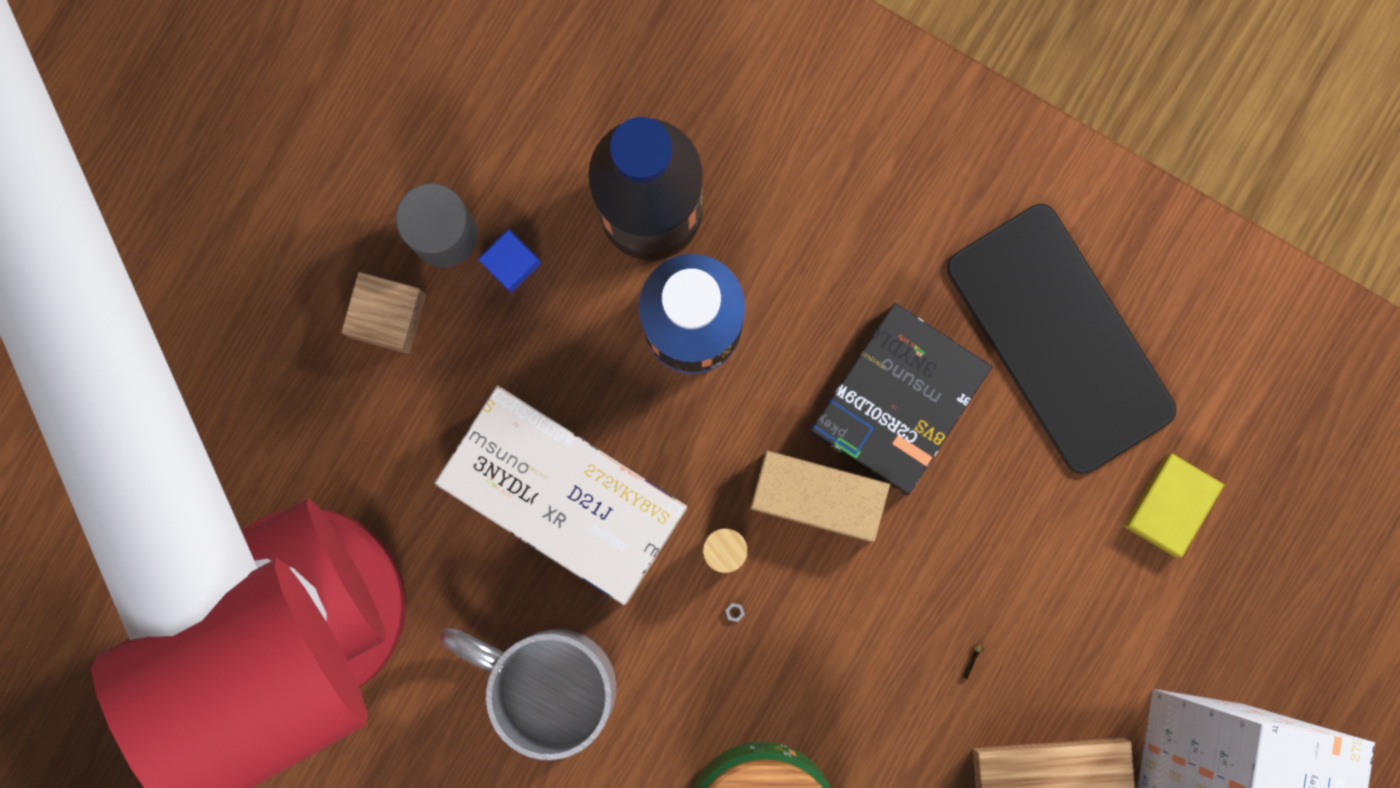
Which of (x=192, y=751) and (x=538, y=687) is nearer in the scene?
(x=192, y=751)

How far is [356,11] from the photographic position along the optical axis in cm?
149.2

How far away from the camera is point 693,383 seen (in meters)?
1.479

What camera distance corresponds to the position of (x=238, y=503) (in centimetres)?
147.6

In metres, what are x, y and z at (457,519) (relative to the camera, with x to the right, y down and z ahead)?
(-0.140, 0.072, 1.475)

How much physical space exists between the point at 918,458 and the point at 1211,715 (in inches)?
9.46

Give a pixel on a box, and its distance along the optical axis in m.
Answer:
[561,495], 1.399 m

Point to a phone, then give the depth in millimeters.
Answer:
[1061, 339], 1472 millimeters

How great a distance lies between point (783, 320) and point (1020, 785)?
0.296 m

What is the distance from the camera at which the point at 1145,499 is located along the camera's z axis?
1.455m

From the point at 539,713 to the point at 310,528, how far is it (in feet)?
0.743

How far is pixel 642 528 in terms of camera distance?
1398mm

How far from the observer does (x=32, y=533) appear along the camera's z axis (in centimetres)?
147.5

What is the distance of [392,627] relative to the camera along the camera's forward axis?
4.717ft

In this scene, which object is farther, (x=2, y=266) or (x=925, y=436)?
(x=925, y=436)

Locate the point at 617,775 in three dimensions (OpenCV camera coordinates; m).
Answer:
(-0.047, 0.218, 1.466)

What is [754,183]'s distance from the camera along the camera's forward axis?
1486 millimetres

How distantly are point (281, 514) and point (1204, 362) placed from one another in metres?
0.536

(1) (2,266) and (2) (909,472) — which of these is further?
(2) (909,472)
